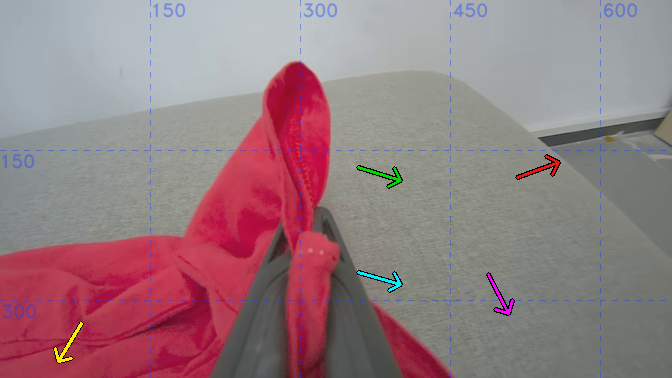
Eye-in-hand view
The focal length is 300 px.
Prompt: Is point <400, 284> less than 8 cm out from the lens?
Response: No

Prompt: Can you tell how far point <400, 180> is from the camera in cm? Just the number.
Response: 23.9

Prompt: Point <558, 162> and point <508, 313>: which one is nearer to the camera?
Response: point <508, 313>

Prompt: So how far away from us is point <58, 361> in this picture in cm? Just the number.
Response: 12.9

